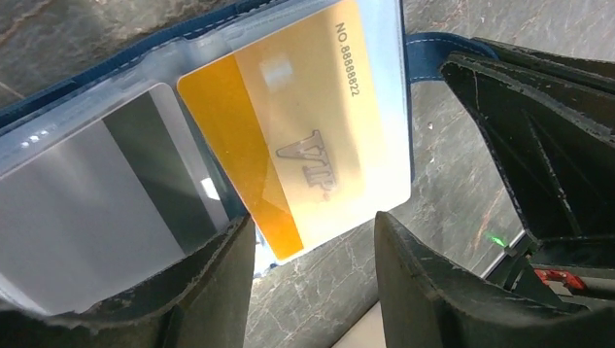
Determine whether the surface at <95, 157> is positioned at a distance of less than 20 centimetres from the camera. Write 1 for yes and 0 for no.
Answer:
1
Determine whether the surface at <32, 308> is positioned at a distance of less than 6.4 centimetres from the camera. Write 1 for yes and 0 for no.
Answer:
0
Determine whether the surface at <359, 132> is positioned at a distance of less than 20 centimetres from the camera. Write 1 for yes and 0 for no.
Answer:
1
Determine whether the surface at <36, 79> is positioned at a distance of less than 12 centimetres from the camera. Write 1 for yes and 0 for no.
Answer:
1
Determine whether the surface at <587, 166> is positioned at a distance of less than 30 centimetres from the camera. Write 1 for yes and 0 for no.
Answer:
1
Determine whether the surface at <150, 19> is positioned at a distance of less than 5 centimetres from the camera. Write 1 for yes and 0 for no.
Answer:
0
